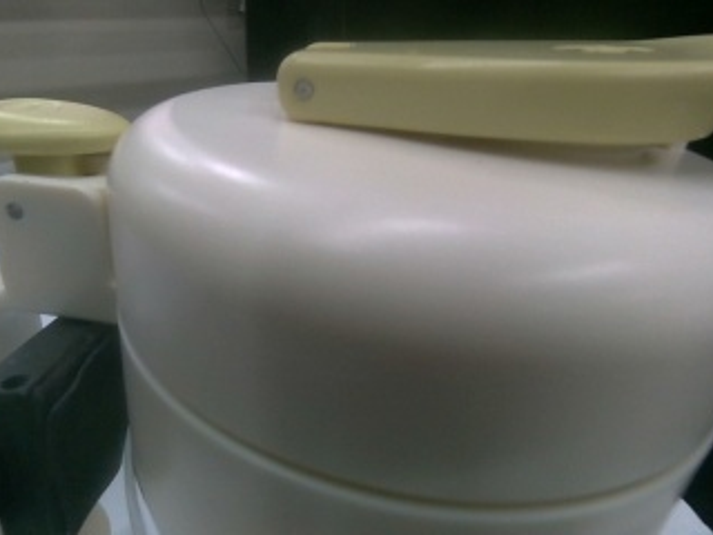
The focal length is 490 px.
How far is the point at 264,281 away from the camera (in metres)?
0.042

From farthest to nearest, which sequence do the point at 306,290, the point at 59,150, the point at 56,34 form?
the point at 56,34, the point at 59,150, the point at 306,290

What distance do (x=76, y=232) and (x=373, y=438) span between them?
0.157ft

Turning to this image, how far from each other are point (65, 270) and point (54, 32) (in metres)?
1.378

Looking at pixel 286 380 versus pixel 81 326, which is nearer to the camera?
pixel 286 380

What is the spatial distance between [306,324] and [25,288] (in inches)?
2.10

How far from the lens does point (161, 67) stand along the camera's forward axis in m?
1.310

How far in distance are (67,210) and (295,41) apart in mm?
1399

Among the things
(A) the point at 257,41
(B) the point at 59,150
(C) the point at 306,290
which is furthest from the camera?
(A) the point at 257,41

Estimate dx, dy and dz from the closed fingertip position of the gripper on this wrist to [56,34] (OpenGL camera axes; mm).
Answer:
(-730, 574, -1006)

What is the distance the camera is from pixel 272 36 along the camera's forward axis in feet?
4.389

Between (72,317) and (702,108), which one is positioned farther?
(72,317)

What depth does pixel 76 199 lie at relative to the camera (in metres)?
0.061

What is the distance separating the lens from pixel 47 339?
65 mm

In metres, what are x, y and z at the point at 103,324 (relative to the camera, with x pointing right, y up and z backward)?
(-0.038, -0.008, -0.069)

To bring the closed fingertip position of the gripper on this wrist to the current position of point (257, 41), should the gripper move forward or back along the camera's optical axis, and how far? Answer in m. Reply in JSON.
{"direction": "forward", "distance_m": 1.252}

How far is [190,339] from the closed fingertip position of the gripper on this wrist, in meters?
0.068

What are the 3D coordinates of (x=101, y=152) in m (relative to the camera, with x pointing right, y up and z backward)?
(-0.035, 0.016, -0.064)

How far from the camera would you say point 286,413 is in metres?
0.047

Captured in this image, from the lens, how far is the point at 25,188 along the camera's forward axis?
0.062m

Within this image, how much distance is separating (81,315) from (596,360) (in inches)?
2.65

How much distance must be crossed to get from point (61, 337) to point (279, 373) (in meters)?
0.040

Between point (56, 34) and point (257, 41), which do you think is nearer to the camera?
point (56, 34)

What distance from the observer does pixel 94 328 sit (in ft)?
0.224

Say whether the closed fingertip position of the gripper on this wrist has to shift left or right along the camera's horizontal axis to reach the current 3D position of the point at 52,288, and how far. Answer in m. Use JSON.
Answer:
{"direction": "left", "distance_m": 0.047}

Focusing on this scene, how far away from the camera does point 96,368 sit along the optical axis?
0.213ft

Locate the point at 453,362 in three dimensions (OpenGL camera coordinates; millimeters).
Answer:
(8, -8, -41)
